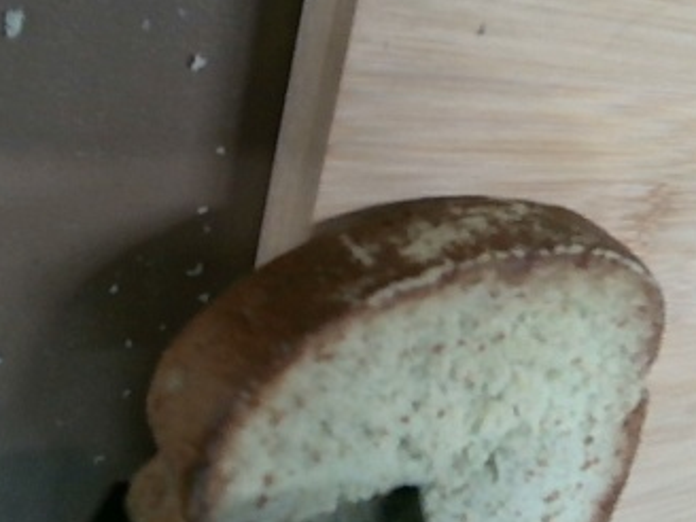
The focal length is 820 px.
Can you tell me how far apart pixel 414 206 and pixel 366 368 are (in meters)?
0.030

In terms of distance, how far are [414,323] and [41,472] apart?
0.257 feet

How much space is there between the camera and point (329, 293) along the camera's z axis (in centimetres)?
11.9

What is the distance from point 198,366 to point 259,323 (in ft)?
0.039

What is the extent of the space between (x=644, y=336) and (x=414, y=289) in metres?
0.060

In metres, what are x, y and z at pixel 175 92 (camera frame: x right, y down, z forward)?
(-0.028, -0.027, 0.129)

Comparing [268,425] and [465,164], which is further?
[465,164]

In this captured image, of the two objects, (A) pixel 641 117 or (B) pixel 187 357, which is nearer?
(B) pixel 187 357

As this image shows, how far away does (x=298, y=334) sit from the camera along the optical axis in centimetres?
11.6

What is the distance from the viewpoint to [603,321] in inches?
5.90

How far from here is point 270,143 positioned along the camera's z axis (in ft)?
0.465

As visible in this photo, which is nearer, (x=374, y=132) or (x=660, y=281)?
(x=374, y=132)

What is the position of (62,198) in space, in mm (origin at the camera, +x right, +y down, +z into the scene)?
(-45, -10, 128)

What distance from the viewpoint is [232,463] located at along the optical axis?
4.74 inches

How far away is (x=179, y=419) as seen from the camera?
123mm

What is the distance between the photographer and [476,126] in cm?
14.2

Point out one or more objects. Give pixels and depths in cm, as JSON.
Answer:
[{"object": "wooden board", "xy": [658, 126], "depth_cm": 16.3}]

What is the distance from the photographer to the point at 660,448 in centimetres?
22.5
